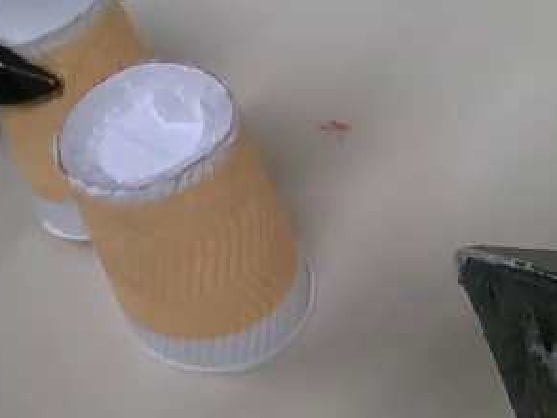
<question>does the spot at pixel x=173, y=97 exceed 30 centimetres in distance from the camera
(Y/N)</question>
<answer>N</answer>
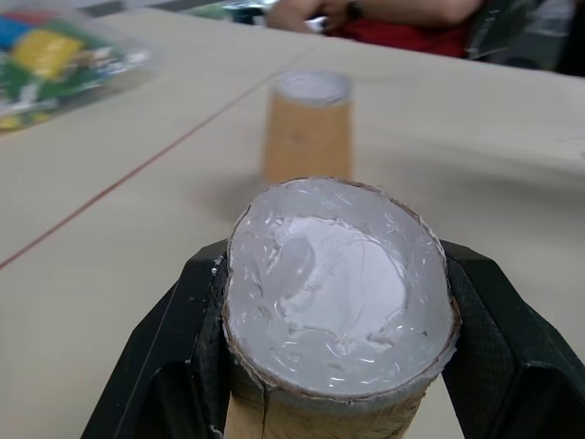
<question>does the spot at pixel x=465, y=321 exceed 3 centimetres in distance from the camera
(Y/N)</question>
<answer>Y</answer>
